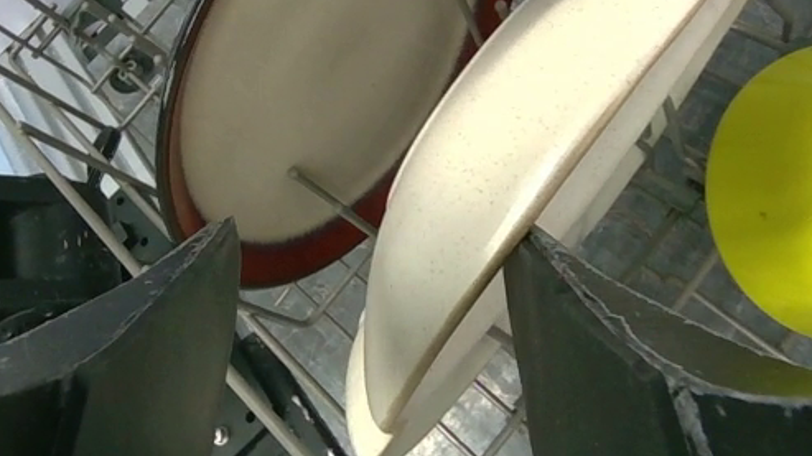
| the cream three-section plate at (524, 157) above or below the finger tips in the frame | Above. |
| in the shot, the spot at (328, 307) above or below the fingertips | Below. |
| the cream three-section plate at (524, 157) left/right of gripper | Right. |
